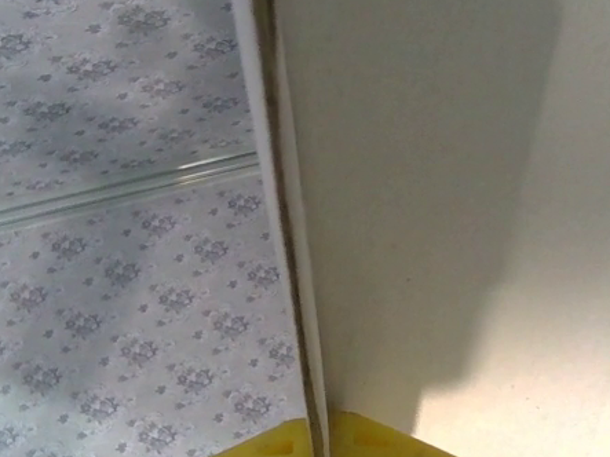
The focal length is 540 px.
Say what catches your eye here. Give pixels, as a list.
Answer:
- upright panel (523, 186)

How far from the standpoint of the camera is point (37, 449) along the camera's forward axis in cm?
69.2

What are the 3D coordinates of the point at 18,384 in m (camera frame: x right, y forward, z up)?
(-0.382, 0.717, -0.209)

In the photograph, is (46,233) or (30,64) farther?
(46,233)

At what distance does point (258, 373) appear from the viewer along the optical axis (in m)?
0.744

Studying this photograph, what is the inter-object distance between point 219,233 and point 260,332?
0.526 feet

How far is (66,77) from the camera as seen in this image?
568mm

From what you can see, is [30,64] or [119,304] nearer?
[30,64]

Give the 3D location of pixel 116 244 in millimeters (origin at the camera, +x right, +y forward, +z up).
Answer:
(-274, 789, -23)

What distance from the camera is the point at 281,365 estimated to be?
74.9 cm

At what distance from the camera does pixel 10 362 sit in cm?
72.5

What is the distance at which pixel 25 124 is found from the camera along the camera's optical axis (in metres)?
0.623

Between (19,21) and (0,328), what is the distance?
44.3 cm

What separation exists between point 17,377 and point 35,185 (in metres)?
0.263

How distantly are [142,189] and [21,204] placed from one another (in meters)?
0.170

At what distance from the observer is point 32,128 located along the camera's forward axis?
24.92 inches

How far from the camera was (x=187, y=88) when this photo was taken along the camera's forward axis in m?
0.645

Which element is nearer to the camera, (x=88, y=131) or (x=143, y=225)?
(x=88, y=131)
